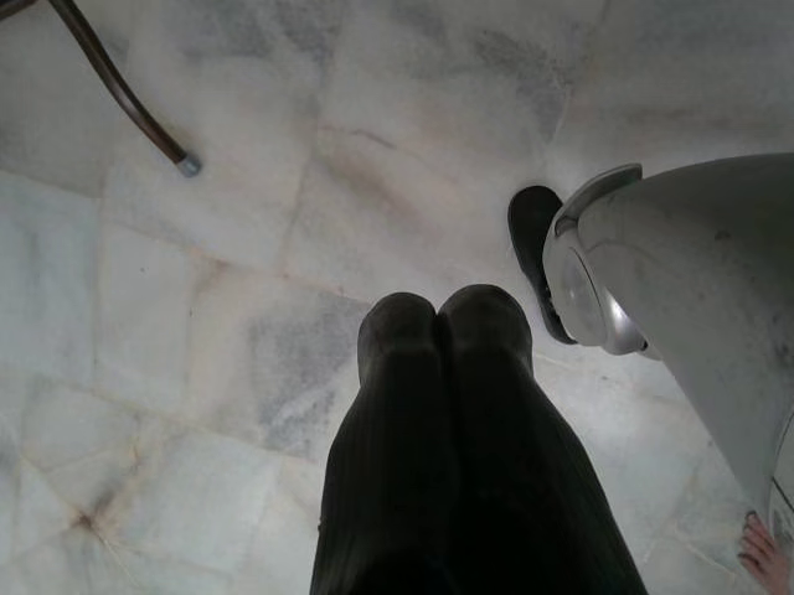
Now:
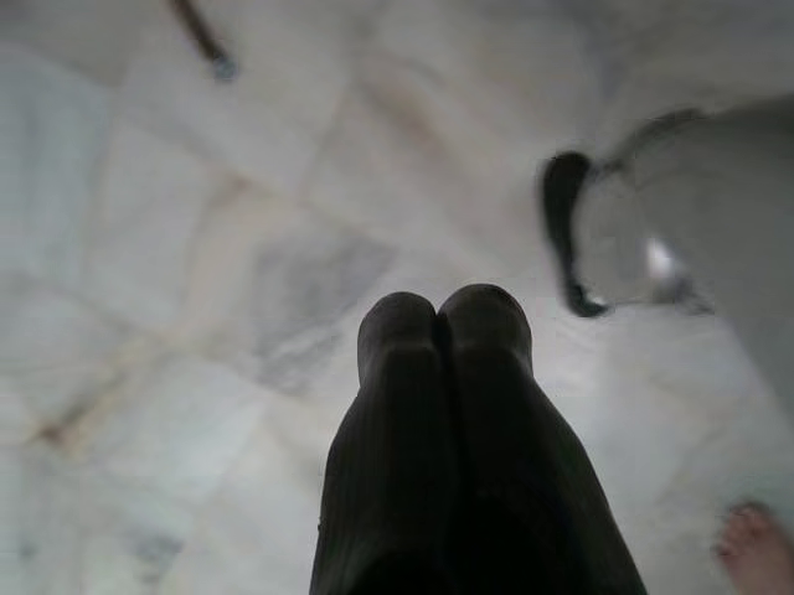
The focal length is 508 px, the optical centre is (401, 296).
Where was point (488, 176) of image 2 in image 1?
[448, 225]
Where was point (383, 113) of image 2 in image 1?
[341, 182]
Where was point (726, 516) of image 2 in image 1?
[744, 521]
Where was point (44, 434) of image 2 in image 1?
[79, 522]
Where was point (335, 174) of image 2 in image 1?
[306, 244]
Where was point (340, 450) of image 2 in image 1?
on the gripper
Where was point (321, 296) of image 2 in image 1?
[312, 360]
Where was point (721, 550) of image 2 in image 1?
[748, 557]
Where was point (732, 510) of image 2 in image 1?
[750, 513]
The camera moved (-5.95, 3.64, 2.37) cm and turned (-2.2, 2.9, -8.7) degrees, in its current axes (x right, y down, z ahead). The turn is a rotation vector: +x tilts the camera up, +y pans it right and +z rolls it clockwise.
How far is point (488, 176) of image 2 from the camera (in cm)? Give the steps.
In image 1: (448, 225)
Lens distortion: small
Corrected for the turn = (448, 225) rotated by (2.2, -2.9, 8.7) degrees = (434, 211)
Shift in x = 434 − 488 = -54 px
Pixels from centre = 434 − 401 = 33 px
Depth = (focal length × move right − pixels from centre × move ahead) ÷ shift = (508 × (-5.95) − 33 × 2.37) ÷ (-54) = (-3022.6 − 78.21) ÷ (-54) = -3100.81 ÷ (-54) = 57.4 cm
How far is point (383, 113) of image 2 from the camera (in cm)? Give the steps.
In image 1: (341, 182)
Lens distortion: small
Corrected for the turn = (341, 182) rotated by (2.2, -2.9, 8.7) degrees = (334, 151)
Shift in x = 334 − 383 = -49 px
Pixels from centre = 334 − 401 = -67 px
Depth = (focal length × move right − pixels from centre × move ahead) ÷ shift = (508 × (-5.95) − (-67) × 2.37) ÷ (-49) = (-3022.6 − (-158.79)) ÷ (-49) = -2863.81 ÷ (-49) = 58.4 cm
